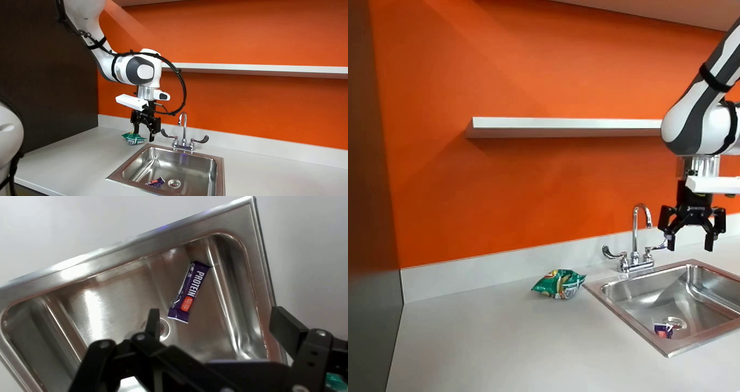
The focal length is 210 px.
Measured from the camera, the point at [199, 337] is forty-nine centimetres away.
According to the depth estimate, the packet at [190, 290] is forty-four centimetres from the camera.
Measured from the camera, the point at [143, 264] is forty-three centimetres away.
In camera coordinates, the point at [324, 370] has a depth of eight centimetres.
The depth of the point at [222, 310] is forty-seven centimetres.
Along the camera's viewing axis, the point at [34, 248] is thirty-two centimetres out.
